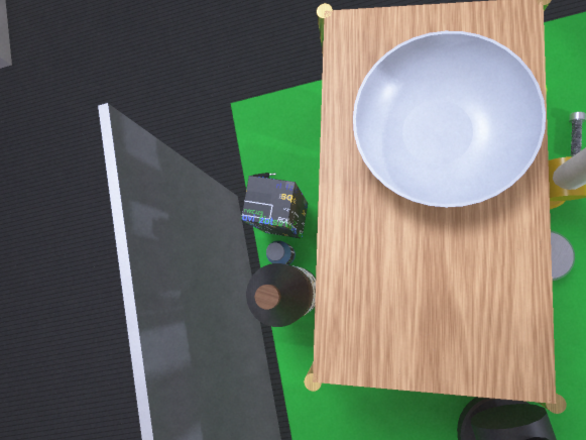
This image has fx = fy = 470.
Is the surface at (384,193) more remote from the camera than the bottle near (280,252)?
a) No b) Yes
a) No

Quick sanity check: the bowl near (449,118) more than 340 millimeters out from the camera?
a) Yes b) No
a) Yes

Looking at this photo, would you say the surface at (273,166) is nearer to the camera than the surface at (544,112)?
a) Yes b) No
b) No

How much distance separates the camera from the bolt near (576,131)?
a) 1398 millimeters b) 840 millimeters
b) 840 millimeters

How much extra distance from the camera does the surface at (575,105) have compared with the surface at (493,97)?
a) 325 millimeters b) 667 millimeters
a) 325 millimeters

